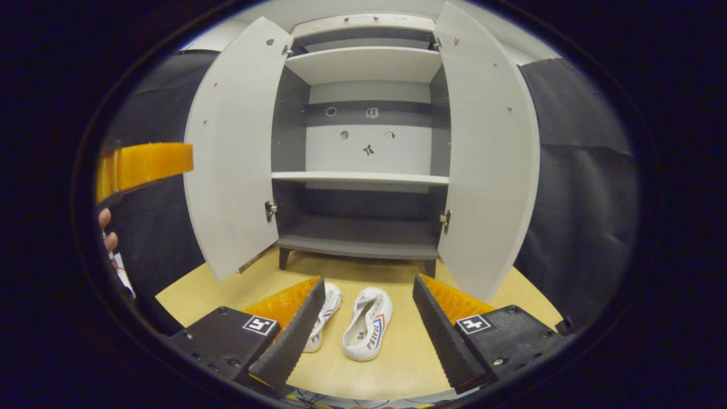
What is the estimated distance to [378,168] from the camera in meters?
0.68

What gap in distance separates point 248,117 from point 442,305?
49.0 cm

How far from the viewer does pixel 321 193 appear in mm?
713

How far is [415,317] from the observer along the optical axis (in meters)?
0.34

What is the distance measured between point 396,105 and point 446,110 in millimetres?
247

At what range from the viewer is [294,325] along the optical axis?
0.07 meters

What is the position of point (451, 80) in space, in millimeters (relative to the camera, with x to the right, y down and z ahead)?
(210, -350, 295)

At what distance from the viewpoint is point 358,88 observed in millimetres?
587

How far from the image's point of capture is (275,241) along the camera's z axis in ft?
1.54

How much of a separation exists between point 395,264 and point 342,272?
172mm

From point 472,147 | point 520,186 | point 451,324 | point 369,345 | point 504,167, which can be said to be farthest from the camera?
point 472,147

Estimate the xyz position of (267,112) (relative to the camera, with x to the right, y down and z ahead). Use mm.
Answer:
(-259, -289, 367)

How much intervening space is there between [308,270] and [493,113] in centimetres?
63.2

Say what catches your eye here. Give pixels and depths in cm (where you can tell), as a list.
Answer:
- tall pale grey shoe cabinet (366, 65)
- white shoes (368, 322): 28.0 cm
- light wooden floor (397, 352)

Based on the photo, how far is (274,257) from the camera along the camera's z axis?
58.4 cm

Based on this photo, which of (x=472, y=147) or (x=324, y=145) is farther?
(x=324, y=145)

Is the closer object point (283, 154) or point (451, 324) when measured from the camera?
point (451, 324)

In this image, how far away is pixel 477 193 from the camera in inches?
10.47
